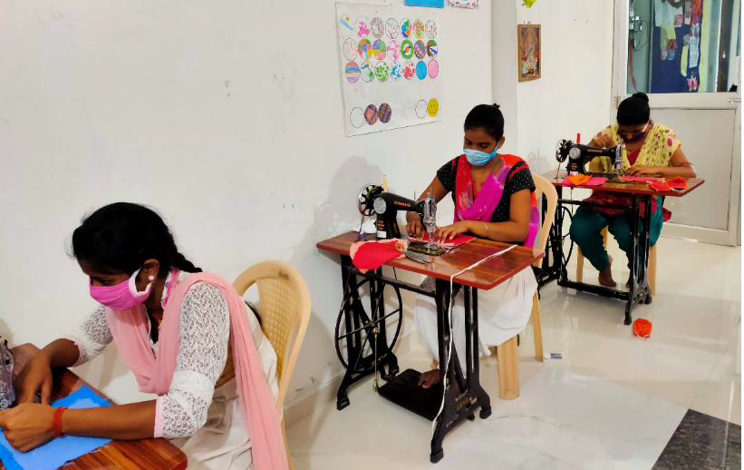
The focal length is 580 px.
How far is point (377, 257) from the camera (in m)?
2.219
